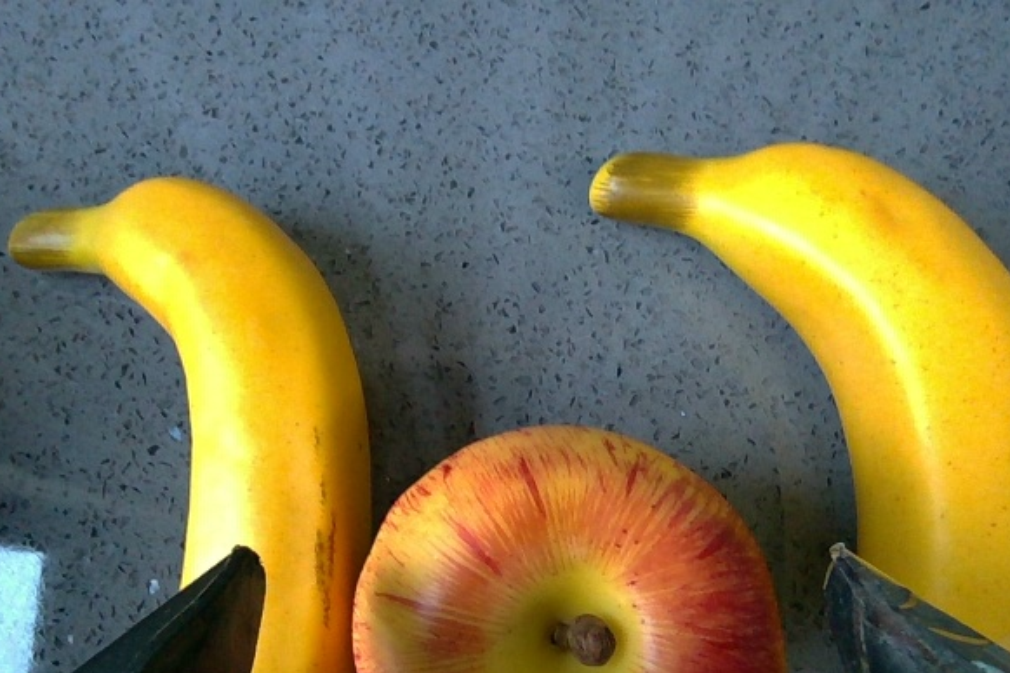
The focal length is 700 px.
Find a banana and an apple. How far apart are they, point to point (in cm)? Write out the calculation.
Banana: pixel (245, 308), depth ≈ 14.7 cm
Apple: pixel (571, 642), depth ≈ 10.4 cm
Offset across the image ≈ 8.5 cm
Depth offset = 14.7 - 10.4 = 4.3 cm
Straight-line distance = √(offset across the image² + depth offset²) = √(8.5² + 4.3²) = 9.5 cm
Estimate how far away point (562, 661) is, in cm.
10.5
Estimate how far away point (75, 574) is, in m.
0.170
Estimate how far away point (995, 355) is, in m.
0.139
